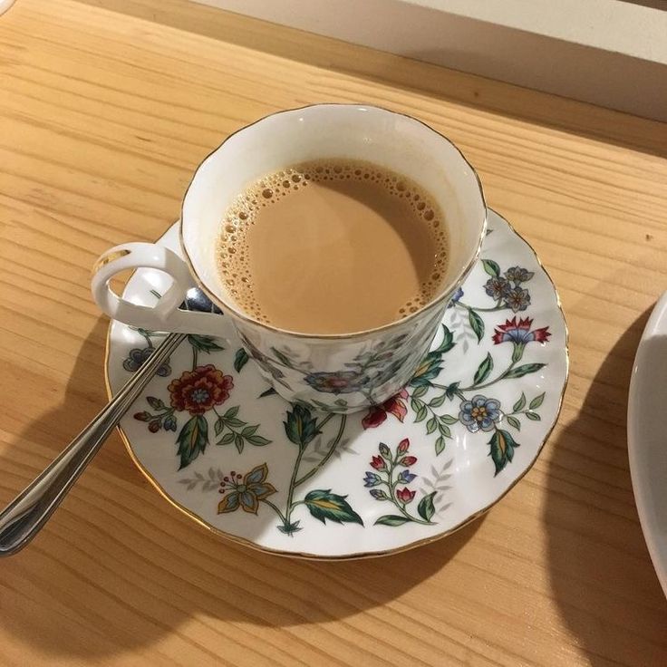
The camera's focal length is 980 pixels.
(1) I'd like the distance from the camera to point x=402, y=568.
A. 0.152 metres B. 0.273 metres
Solution: B
(2) Depth estimate for the floral patterned saucer at pixel x=360, y=451, please.
A. 0.285 metres B. 0.423 metres
Solution: A
(3) depth from camera for the white porcelain teacup at pixel x=298, y=352
A. 0.259 metres B. 0.149 metres
Solution: A
(4) What's the camera depth reading for point x=311, y=410?
A. 0.574 metres B. 0.293 metres C. 0.149 metres D. 0.076 metres
Solution: B
(5) Find the distance between the cup handle at pixel x=165, y=303 and the floral patterned saucer at pixel x=360, y=451.
A. 0.070 metres B. 0.116 metres
Solution: A
(6) camera to the cup handle at pixel x=165, y=303 distance pls
A. 0.511 metres B. 0.951 metres C. 0.148 metres D. 0.275 metres
Solution: D
(7) Please tell me the depth of point x=604, y=474 as seen from the camera.
A. 0.135 metres B. 0.284 metres
Solution: B
